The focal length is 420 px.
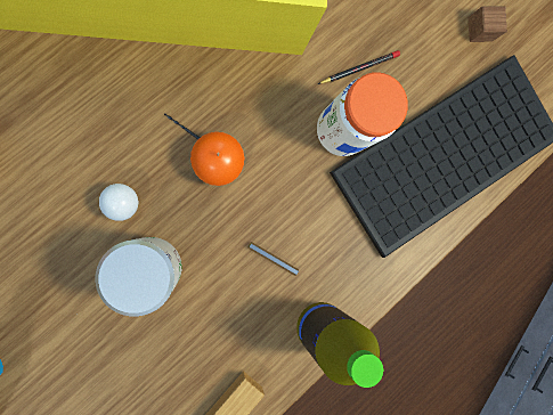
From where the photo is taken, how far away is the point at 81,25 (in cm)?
48.5

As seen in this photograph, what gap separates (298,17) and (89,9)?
0.713ft

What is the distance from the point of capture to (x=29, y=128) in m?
0.499

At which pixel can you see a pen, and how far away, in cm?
(362,67), 55.5 cm

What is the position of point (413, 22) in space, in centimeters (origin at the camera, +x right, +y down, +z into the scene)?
(18.2, -24.5, 57.6)

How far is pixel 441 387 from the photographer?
151.7 cm

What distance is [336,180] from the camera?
1.772 ft

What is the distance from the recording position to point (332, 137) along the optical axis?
49.8 centimetres

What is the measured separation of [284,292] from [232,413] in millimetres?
155

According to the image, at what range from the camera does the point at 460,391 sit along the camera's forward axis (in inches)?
60.10

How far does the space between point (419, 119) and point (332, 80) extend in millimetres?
123

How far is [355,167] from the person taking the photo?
1.774ft

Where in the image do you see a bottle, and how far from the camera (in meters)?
(340, 346), 0.406 meters

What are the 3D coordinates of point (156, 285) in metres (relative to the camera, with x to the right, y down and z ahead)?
(-0.115, 0.076, 0.407)

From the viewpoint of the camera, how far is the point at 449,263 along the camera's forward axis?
5.053 ft

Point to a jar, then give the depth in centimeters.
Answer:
(363,114), 43.0 centimeters
